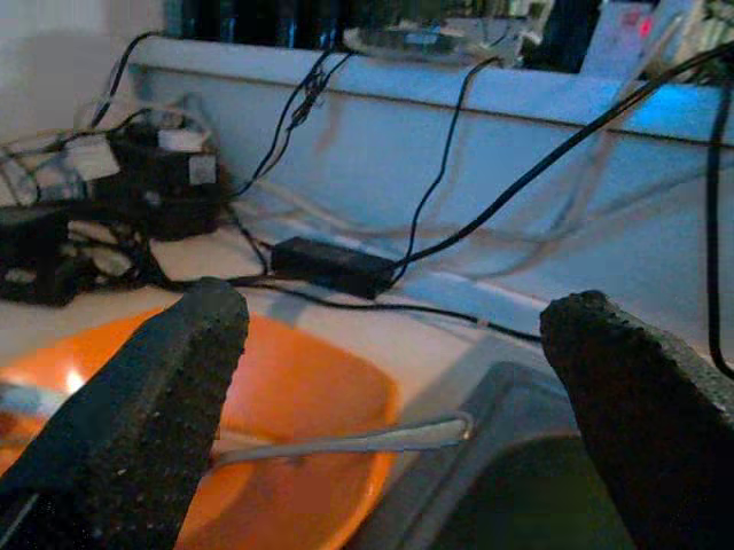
Operator: Which one is less deep in the scene, the spot at pixel (240, 284) or the handle near (357, 440)? Reply in plain English.
Robot: Looks like the handle near (357, 440).
Operator: Which one is less deep in the scene, the spot at pixel (710, 84) or the spot at pixel (94, 262)? Reply in plain English.
Robot: Looks like the spot at pixel (710, 84).
Operator: Which one is less deep in the scene, the spot at pixel (694, 408) or the spot at pixel (426, 465)? Reply in plain English.
Robot: Looks like the spot at pixel (694, 408).
Operator: Which one is less deep in the scene, the spot at pixel (364, 97) or the spot at pixel (392, 511)? Reply in plain English.
Robot: Looks like the spot at pixel (392, 511).
Operator: Based on this photo, what's the distance between the spot at pixel (710, 84) and the handle near (357, 440)? A rough figure will do. Reply in plain English.
Robot: About 0.32 m apart.
Operator: Compute the norm of the vector from the spot at pixel (94, 262) to the spot at pixel (694, 408). A rough figure will do. Reply in plain English.
Robot: ~0.47 m
Operator: Roughly how far is the spot at pixel (392, 511) from the spot at pixel (240, 284) in the actual scene? A rough figure will do. Reply in plain English.
Robot: roughly 0.28 m
